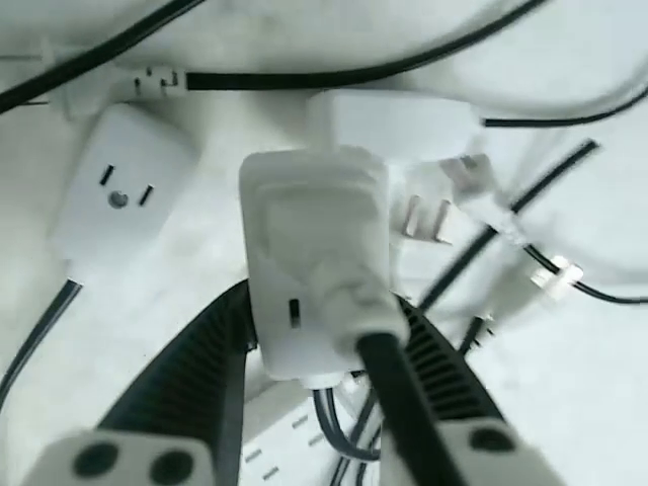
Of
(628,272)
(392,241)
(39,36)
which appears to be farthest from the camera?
(628,272)

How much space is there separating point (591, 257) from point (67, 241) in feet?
0.69

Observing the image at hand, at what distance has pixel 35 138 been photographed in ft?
0.49

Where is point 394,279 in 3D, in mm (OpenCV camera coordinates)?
(31, 18, 188)

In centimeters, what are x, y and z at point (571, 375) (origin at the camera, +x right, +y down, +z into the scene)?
(12.4, 6.8, 22.6)

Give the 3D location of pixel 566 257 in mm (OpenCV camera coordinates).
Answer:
(110, 10, 205)

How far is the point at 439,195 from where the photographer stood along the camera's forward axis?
0.18 meters

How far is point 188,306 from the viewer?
0.17m

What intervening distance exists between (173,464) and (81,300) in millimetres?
115

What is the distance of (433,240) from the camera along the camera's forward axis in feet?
0.61

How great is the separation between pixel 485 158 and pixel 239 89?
3.83 inches

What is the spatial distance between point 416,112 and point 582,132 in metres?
0.08

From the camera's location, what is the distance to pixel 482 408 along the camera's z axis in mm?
85

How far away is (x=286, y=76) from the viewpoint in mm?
157

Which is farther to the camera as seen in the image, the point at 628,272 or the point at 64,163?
the point at 628,272

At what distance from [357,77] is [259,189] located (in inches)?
3.13

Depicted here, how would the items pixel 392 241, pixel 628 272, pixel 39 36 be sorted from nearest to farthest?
pixel 39 36
pixel 392 241
pixel 628 272

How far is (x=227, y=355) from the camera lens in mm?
100

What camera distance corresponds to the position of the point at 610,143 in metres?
0.19

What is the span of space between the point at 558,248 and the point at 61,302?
0.658 feet

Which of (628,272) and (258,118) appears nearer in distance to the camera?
(258,118)

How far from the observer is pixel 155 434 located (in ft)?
0.26

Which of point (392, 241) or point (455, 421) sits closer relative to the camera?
point (455, 421)
